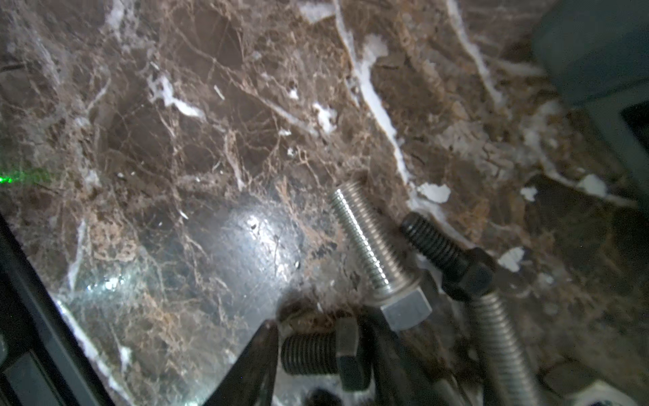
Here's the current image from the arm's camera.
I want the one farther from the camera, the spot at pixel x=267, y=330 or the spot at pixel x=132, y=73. spot at pixel x=132, y=73
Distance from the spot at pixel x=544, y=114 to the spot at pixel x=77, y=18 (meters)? 0.209
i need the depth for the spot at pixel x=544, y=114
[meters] 0.088
